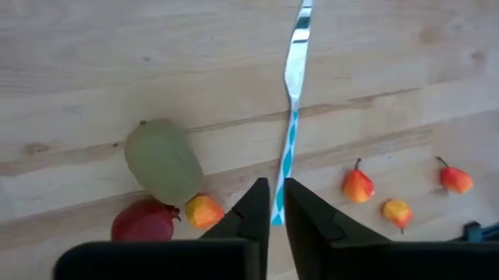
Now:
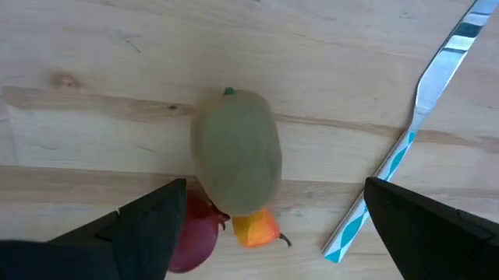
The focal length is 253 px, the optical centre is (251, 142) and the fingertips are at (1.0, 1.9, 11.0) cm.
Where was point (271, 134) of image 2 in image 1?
[182, 144]
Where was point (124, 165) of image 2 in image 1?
[93, 195]
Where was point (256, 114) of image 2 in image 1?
[165, 131]
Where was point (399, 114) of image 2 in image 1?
[283, 101]
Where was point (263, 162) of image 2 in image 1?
[182, 165]
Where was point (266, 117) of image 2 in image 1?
[174, 133]
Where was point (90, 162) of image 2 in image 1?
[68, 200]
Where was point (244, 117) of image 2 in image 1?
[156, 136]
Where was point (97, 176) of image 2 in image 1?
[76, 209]
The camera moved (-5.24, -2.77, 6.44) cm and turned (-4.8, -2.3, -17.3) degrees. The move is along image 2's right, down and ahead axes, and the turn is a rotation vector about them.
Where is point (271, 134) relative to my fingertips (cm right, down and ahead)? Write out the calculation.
Same point in image 1: (182, 144)
Lens distortion: small
With the camera's turn undone = (182, 144) rotated by (4.8, 2.3, 17.3) degrees = (198, 104)
Disparity in x = 198 - 271 = -73 px
Pixels from centre = 198 - 251 = -53 px
Depth = (focal length * move right - pixels from centre * move ahead) / disparity = (253 * (-5.24) - (-53) * 6.44) / (-73) = (-1325.72 - (-341.32)) / (-73) = -984.4 / (-73) = 13.5 cm
Right of the camera = (x - centre x) * depth / focal length = (271 - 251) * 13.5 / 253 = 1.1 cm
Down from the camera = (y - centre y) * depth / focal length = (134 - 142) * 13.5 / 253 = -0.4 cm
Offset = (right, down, depth) - fingertips = (1.1, -0.4, 13.5) - (1.0, 1.9, 11.0) = (0.1, -2.3, 2.5) cm
If I closed now, would that point be between the fingertips? no
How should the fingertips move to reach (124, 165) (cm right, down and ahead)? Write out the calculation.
Same point in image 1: (93, 195)
Lens distortion: small
With the camera's turn undone = (93, 195) rotated by (4.8, 2.3, 17.3) degrees = (102, 126)
Disparity in y = 126 - 165 = -39 px
Pixels from centre = 126 - 142 = -16 px
Depth = (focal length * move down - pixels from centre * move ahead) / disparity = (253 * (-2.77) - (-16) * 6.44) / (-39) = (-700.81 - (-103.04)) / (-39) = -597.77 / (-39) = 15.3 cm
Right of the camera = (x - centre x) * depth / focal length = (124 - 251) * 15.3 / 253 = -7.7 cm
Down from the camera = (y - centre y) * depth / focal length = (165 - 142) * 15.3 / 253 = 1.4 cm
Offset = (right, down, depth) - fingertips = (-7.7, 1.4, 15.3) - (1.0, 1.9, 11.0) = (-8.7, -0.5, 4.3) cm
If I closed now, would that point be between the fingertips? no
